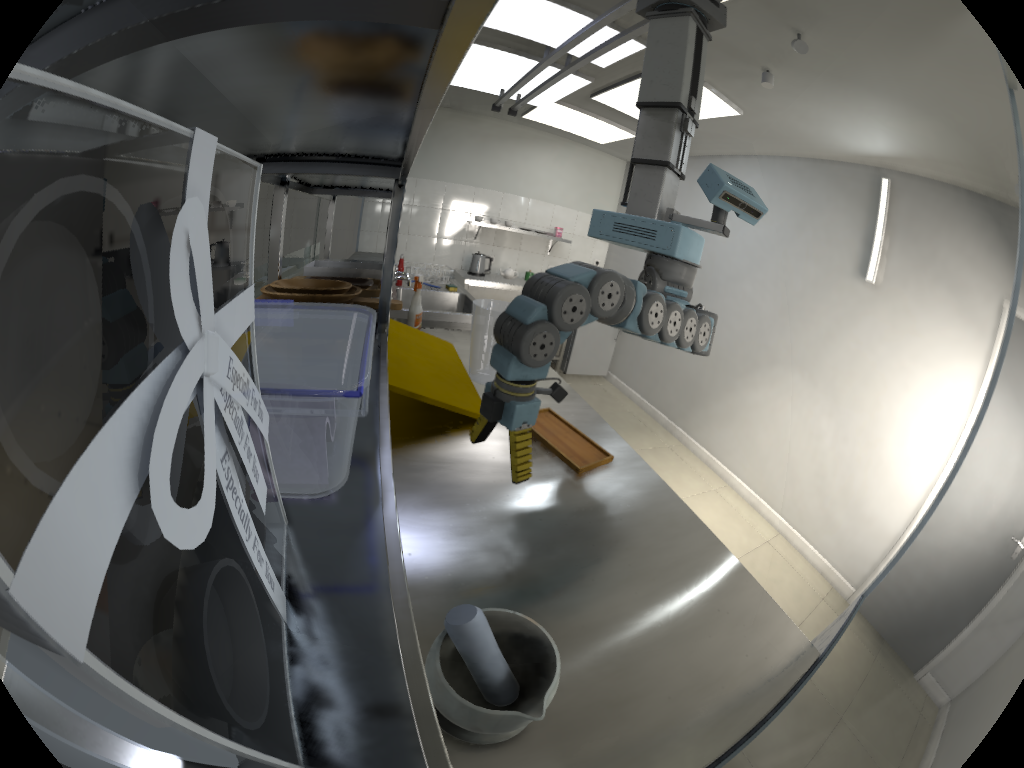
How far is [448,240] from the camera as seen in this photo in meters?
3.408

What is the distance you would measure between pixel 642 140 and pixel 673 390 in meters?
2.606

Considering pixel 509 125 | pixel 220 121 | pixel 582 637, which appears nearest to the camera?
pixel 220 121

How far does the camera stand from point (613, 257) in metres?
3.912

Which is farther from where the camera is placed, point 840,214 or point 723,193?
point 840,214

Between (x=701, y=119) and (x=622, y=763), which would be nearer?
(x=622, y=763)

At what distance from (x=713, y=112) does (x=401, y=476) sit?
2.643 meters

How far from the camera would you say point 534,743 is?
27.6 cm

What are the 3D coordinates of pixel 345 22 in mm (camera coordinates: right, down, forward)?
(-66, -144, 77)

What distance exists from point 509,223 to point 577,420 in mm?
2859

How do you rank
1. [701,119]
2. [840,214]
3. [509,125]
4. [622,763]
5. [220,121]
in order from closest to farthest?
[220,121] < [622,763] < [840,214] < [701,119] < [509,125]

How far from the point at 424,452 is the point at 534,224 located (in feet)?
11.215

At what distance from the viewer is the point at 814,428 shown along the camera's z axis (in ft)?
5.731

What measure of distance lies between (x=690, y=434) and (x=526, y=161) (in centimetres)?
315.9

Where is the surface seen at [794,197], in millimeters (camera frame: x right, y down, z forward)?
(2052, -1355, 1755)

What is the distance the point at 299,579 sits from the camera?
0.165 m

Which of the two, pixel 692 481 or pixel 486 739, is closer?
pixel 486 739

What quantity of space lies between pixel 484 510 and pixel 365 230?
329.6cm

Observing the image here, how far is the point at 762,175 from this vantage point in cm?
197.4

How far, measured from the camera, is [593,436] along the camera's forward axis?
3.351 ft

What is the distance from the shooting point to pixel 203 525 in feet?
0.207

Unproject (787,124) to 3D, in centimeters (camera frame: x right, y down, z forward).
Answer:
(171.4, -161.5, 131.0)

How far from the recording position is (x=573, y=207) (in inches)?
143.59
